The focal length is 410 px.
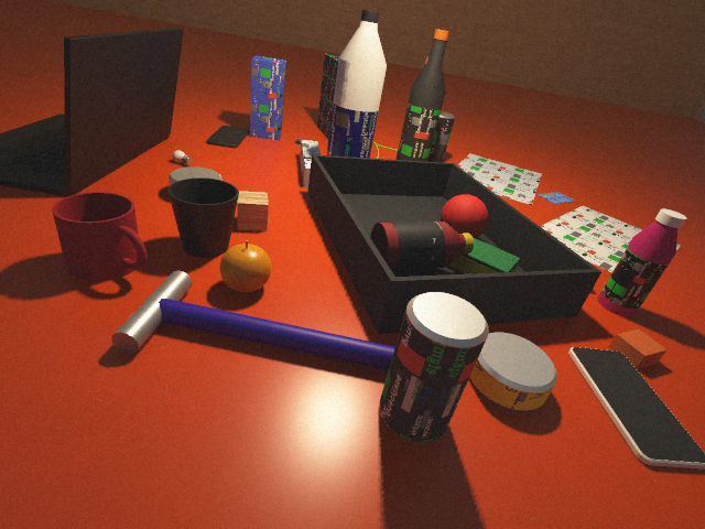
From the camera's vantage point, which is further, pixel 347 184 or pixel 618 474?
pixel 347 184

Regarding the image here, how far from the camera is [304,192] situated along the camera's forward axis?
794 millimetres

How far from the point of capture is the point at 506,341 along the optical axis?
450mm

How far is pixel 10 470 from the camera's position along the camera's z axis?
0.294 meters

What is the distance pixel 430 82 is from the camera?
0.887 metres

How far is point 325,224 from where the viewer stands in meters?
0.681

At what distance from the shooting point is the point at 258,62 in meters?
0.947

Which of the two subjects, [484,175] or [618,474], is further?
[484,175]

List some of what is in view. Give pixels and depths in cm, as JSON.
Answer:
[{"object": "bottle", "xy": [420, 244], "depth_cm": 54.1}, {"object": "cube", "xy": [252, 211], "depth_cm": 61.9}, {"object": "can", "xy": [431, 365], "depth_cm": 31.4}]

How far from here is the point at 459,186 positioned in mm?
822

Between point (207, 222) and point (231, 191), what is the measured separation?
6.7cm

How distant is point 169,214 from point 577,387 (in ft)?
1.972

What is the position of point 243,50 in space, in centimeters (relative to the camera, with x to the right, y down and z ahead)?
(-62.8, -124.0, 239.6)

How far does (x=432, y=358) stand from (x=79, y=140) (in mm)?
603

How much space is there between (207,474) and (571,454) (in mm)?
318

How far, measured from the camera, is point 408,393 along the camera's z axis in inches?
13.31

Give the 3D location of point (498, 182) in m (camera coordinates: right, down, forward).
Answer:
(0.367, -0.206, 1.040)
